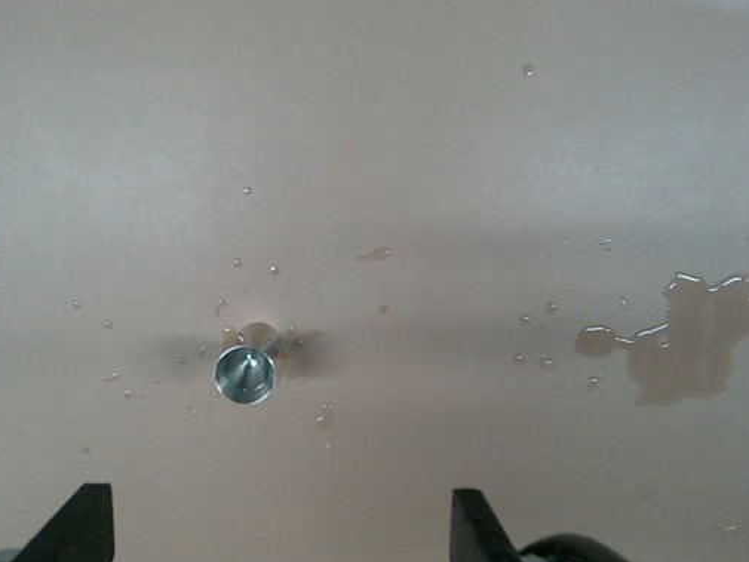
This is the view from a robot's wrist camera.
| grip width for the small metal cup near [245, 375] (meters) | 0.048 |
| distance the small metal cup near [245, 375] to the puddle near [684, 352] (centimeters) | 44.3 |
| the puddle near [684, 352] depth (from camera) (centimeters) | 57.5 |
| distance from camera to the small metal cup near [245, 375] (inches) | 18.2 |
